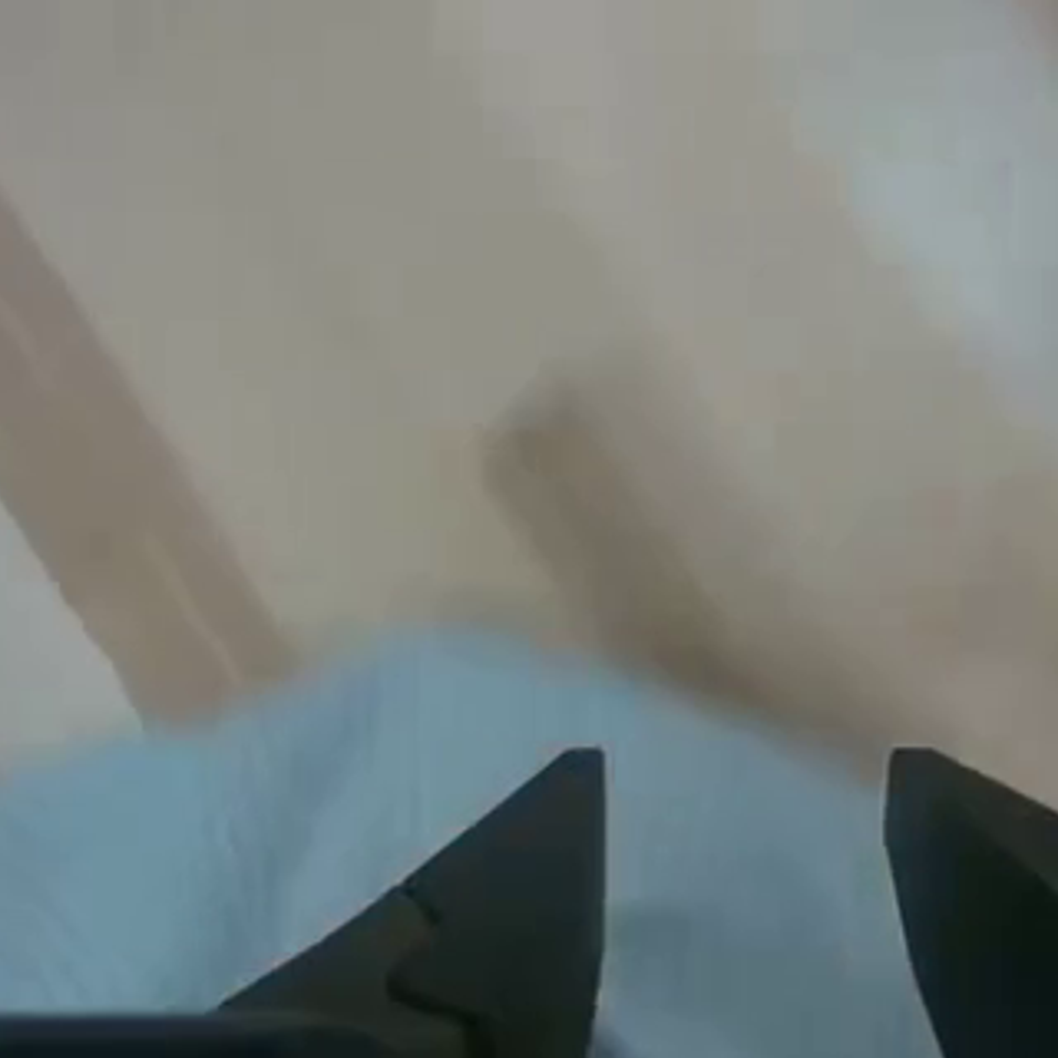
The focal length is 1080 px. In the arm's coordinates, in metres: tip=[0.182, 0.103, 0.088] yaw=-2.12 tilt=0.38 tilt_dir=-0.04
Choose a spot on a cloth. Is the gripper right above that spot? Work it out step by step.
Cloth: at (100, 891)
Where the gripper would land: (799, 681)
Gap right in the image ≈ -0.141 m
Gap up in the image ≈ -0.045 m
Image right, in the arm's axes = (cos(yaw), sin(yaw)) = (cos(-2.12), sin(-2.12)) = (-0.522, -0.853)
Image up, in the arm's axes = (-sin(yaw), cos(yaw)) = (0.853, -0.522)
Move = gap right · image right + gap up · image up = -0.141 · (-0.522, -0.853) + (-0.045) · (0.853, -0.522) = (0.035, 0.144) m
Goal = tip + move = (0.182, 0.103) + (0.035, 0.144) = (0.217, 0.247) m
Length of the move = √(0.035² + 0.144²) = 0.148 m
Lined up (within 0.02 m)? 0.148 ≥ 0.02, so no
